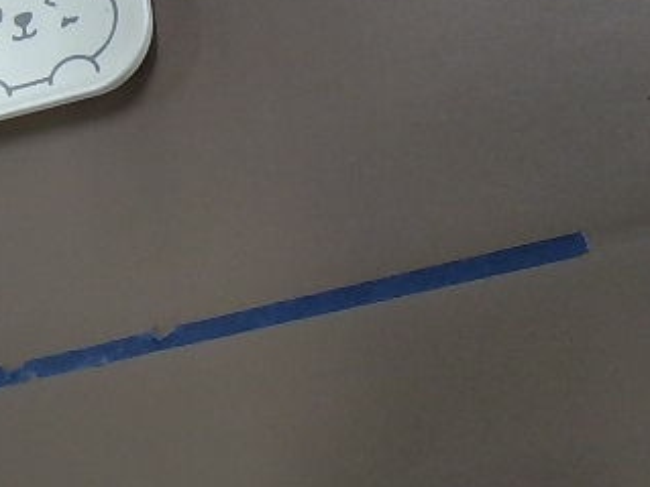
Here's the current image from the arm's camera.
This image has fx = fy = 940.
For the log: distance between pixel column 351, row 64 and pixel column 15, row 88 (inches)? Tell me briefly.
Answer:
My estimate is 6.8 inches.
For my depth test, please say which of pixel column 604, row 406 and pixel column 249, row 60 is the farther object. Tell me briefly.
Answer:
That would be pixel column 249, row 60.
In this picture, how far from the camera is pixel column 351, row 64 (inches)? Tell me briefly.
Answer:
About 16.6 inches.
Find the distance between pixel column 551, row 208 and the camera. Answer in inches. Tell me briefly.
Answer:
That's 15.4 inches.
